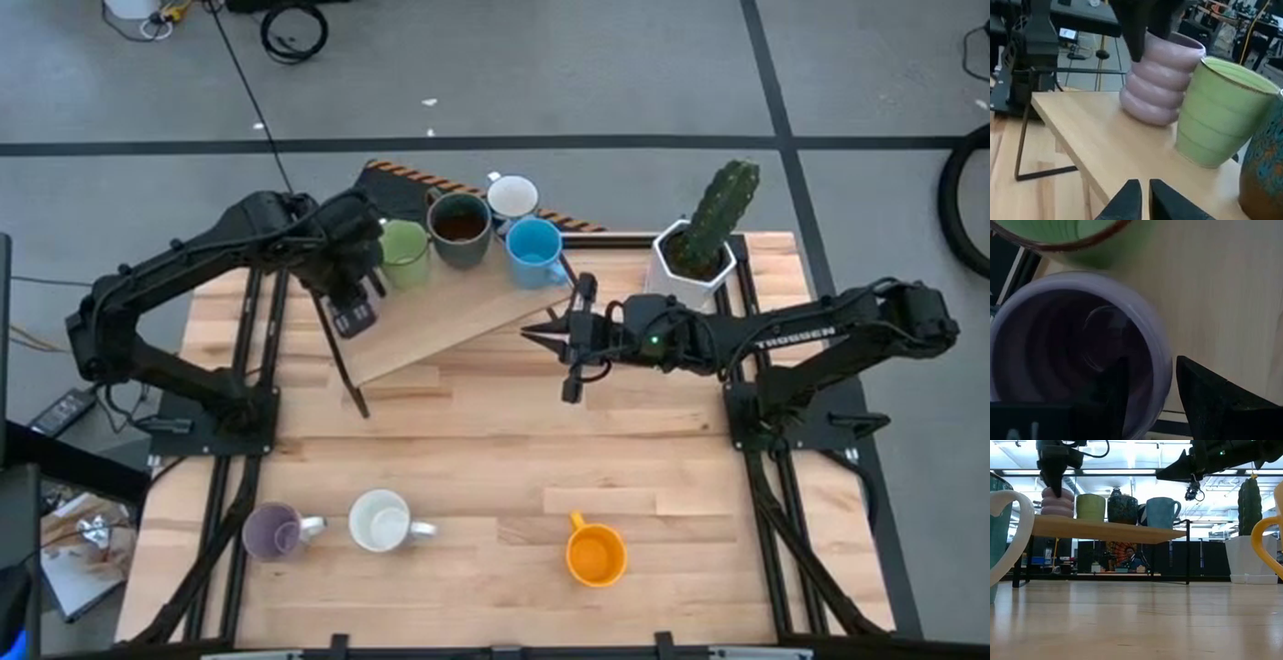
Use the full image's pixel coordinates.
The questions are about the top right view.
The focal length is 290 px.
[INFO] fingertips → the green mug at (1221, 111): 7.8 in
